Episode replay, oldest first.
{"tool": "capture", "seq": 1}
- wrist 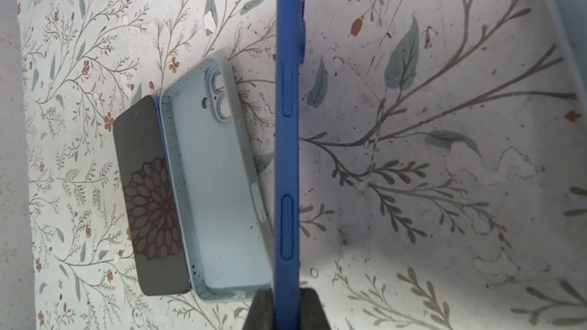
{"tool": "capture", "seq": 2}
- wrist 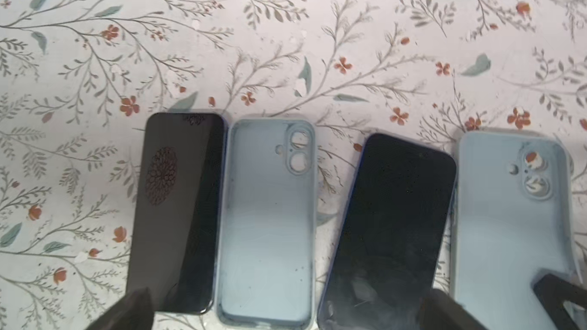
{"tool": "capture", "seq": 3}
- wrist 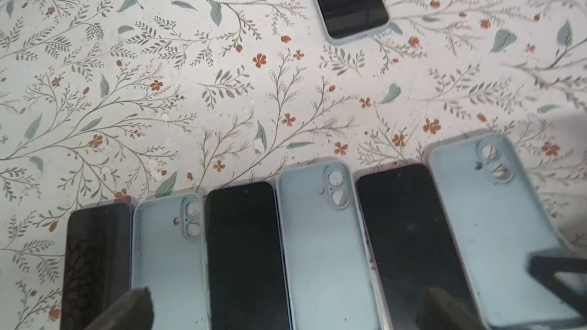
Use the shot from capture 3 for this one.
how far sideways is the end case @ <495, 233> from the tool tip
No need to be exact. Taken left-right from the claw, the end case @ <495, 233> is located 19 cm right.
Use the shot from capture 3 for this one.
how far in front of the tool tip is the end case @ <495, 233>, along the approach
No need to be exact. The end case @ <495, 233> lies ahead of the gripper tips, along the gripper axis, by 13 cm.
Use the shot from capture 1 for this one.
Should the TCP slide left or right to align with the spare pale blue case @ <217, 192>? To center on the spare pale blue case @ <217, 192>, the arm must translate left.
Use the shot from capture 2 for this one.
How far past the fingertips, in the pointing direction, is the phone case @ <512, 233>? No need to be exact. Along the tool axis, the phone case @ <512, 233> sits beyond the tool tip by 10 cm.
